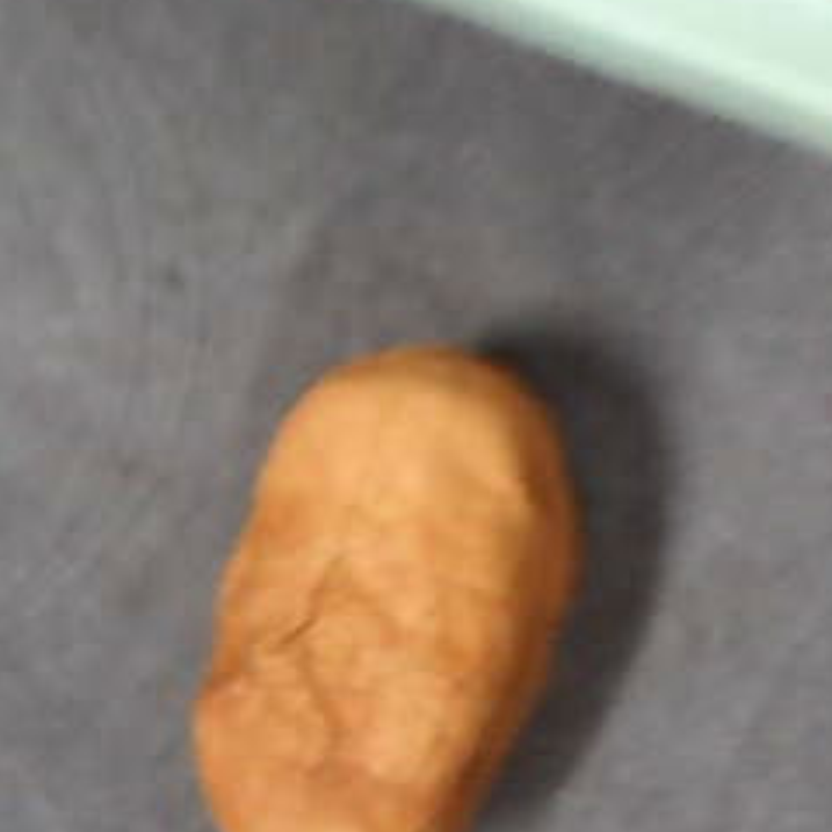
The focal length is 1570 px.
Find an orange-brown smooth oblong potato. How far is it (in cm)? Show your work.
Position in the image: (405, 565)
Edges: (224, 575), (541, 681)
Size in the image = √((541 - 224)² + (681 - 575)²) = 334 px
Physical size ≈ 5.4 cm
Distance from the camera = focal length × physical size / size in the image = 1570 × 5.4 / 334 = 25.4 cm
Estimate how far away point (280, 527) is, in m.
0.251
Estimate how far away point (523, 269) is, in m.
0.286
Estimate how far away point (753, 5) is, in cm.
21.8
